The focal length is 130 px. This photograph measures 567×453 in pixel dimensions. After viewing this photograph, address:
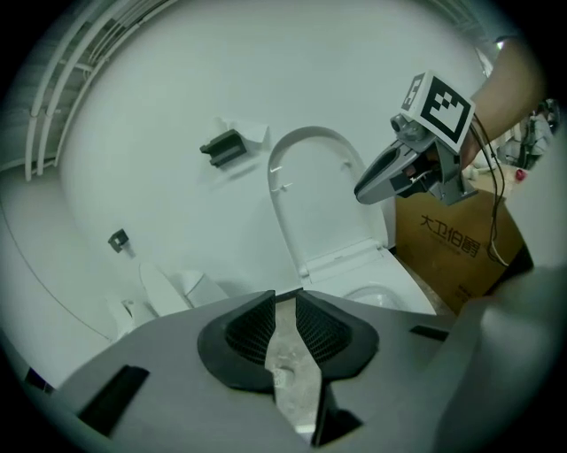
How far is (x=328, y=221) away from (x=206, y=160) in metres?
0.623

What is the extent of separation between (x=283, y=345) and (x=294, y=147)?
1058mm

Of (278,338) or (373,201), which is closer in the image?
(373,201)

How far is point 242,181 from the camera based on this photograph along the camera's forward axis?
0.610 metres

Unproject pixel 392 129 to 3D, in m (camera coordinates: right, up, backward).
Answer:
(0.611, 0.550, -0.526)

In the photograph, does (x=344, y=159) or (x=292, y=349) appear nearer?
(x=344, y=159)

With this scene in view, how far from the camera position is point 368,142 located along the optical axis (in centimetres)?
55.8

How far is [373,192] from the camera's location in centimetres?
14.7

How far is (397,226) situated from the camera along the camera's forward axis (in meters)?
0.754

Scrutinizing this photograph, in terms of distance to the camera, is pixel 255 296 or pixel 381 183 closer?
pixel 255 296

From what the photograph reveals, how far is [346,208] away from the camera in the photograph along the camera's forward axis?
1.611ft

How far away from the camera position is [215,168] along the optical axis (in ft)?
1.885

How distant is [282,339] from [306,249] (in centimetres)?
66.7

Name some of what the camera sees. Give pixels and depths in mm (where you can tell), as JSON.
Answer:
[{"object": "cardboard box", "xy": [456, 243]}, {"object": "small black bracket", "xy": [223, 147], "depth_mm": 513}, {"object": "lid", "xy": [318, 189], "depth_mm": 476}, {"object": "white wall", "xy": [177, 80]}]

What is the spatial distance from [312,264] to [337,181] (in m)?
0.344

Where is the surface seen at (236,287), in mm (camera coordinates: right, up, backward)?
(-335, -429, -876)

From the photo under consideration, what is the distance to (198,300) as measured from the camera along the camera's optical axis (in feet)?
1.594

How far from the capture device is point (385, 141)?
1.818ft
